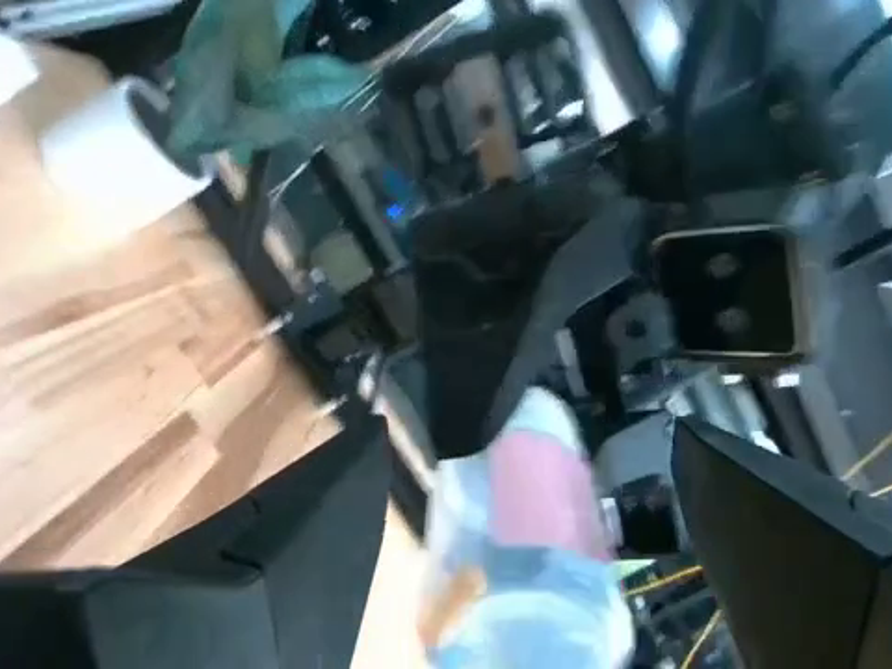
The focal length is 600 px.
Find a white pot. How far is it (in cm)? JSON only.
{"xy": [110, 166], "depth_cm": 43.2}
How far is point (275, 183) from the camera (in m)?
0.62
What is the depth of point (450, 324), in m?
0.14
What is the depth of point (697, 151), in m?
0.23
